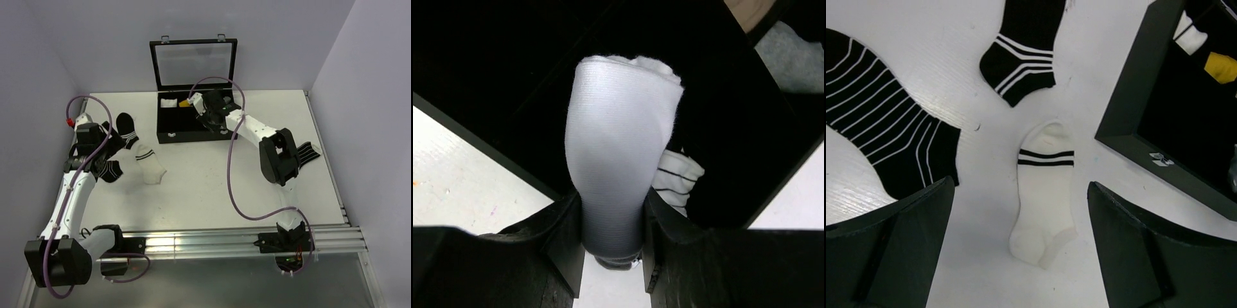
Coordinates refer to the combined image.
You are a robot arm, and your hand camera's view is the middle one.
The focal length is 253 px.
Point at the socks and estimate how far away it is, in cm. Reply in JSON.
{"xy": [622, 147], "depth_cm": 10.4}
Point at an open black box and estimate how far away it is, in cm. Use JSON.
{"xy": [483, 77], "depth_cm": 17.3}
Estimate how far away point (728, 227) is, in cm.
19.3
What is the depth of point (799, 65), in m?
0.20
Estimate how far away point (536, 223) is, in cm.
7.8
